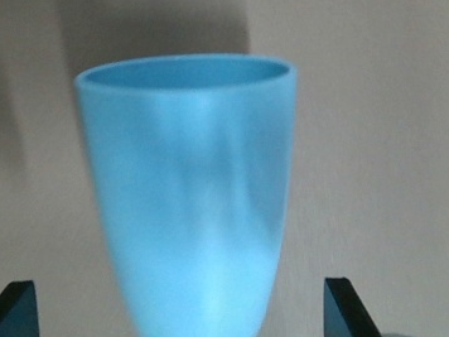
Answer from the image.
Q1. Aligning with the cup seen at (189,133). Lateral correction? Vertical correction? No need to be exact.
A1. 0 centimeters right, then 5 centimeters up

